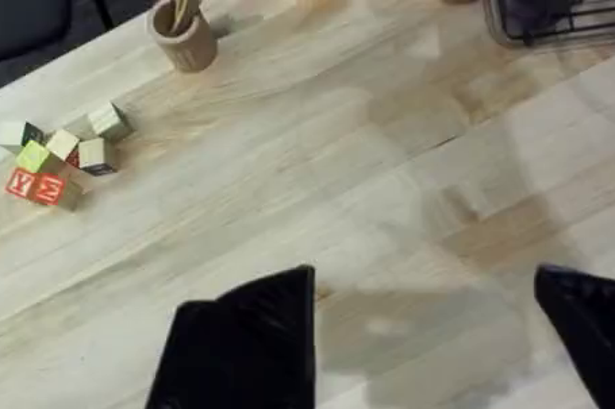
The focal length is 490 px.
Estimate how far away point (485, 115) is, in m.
0.517
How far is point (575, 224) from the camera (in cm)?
48.5
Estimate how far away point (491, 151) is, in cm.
50.9
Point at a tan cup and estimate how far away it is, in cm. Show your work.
Pixel: (188, 37)
Edges: (159, 45), (207, 24)
Span in pixels = √((207 - 159)² + (45 - 24)²) = 52 px
Actual span ≈ 5.6 cm
Depth = focal length · actual span / span in pixels = 490 · 5.6 / 52 = 52.8 cm
